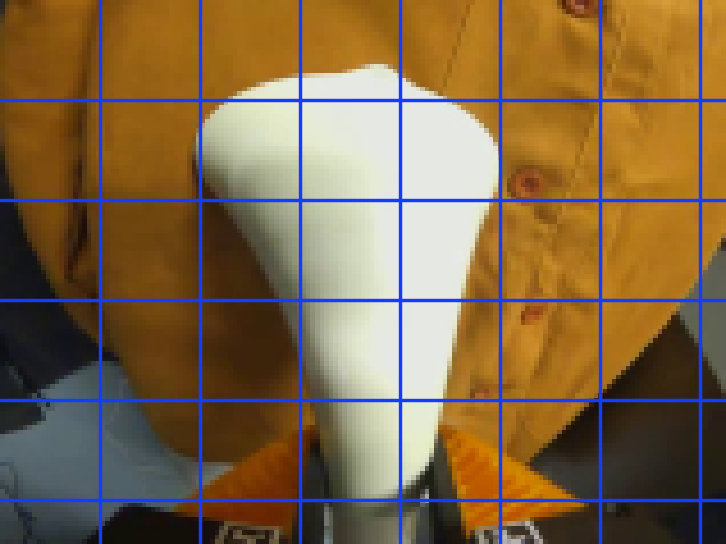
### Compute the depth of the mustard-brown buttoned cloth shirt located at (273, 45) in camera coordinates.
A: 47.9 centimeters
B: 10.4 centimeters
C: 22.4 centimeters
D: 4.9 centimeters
B: 10.4 centimeters

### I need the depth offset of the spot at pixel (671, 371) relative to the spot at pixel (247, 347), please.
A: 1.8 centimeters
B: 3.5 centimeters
B: 3.5 centimeters

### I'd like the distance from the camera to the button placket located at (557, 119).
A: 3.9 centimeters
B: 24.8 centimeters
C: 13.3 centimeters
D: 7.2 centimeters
C: 13.3 centimeters

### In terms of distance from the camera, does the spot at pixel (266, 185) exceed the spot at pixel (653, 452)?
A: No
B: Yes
A: No

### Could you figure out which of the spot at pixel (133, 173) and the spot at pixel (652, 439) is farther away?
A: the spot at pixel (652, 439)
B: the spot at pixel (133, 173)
A: the spot at pixel (652, 439)

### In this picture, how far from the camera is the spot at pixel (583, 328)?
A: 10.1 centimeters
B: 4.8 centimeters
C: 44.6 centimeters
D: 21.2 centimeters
D: 21.2 centimeters

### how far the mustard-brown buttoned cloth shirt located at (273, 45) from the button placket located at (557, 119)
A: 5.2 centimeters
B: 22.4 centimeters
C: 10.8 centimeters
C: 10.8 centimeters

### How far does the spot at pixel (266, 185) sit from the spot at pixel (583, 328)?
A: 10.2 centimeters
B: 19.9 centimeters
B: 19.9 centimeters

